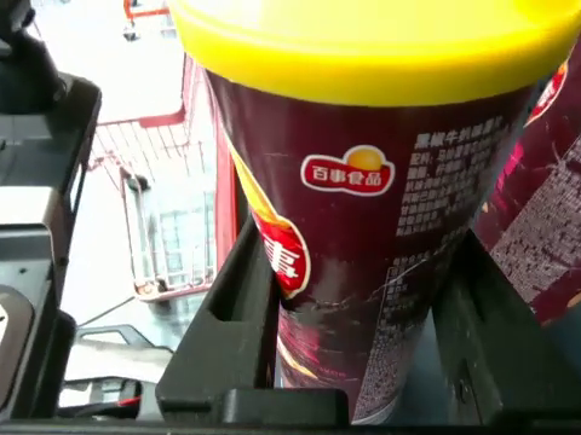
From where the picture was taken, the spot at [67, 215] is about 47.6 centimetres away.
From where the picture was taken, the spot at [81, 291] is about 132.4 centimetres away.
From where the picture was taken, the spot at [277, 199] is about 6.7 centimetres away.
